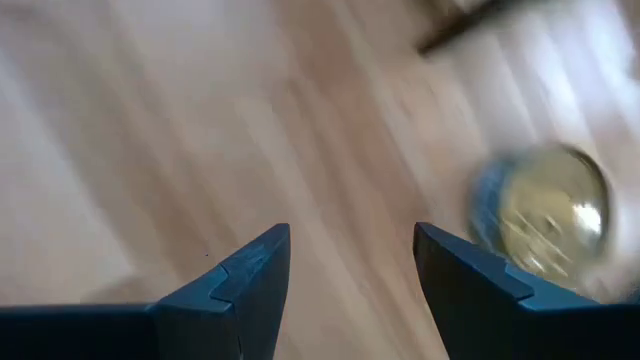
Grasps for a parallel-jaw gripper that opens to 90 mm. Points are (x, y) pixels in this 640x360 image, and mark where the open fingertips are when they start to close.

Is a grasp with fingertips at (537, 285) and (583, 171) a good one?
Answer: Yes

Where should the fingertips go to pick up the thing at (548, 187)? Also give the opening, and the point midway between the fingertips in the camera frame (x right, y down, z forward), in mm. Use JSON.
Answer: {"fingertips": [[491, 260], [535, 139]], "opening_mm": 90, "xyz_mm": [127, 12, 221]}

